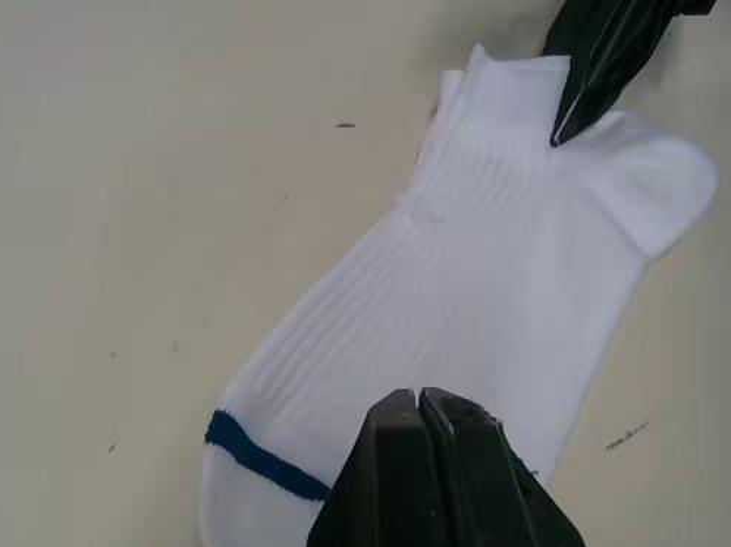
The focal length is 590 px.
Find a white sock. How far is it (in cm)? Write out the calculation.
Pixel: (486, 292)
Endpoints: (319, 282), (560, 449)
Apparent size = √((560 - 319)² + (449 - 282)²) = 293 px
Real size ≈ 8.0 cm
Depth = focal length · real size / apparent size = 590 · 8.0 / 293 = 16.1 cm
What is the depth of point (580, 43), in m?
0.201
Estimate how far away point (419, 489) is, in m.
0.066
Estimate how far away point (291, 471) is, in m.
0.124
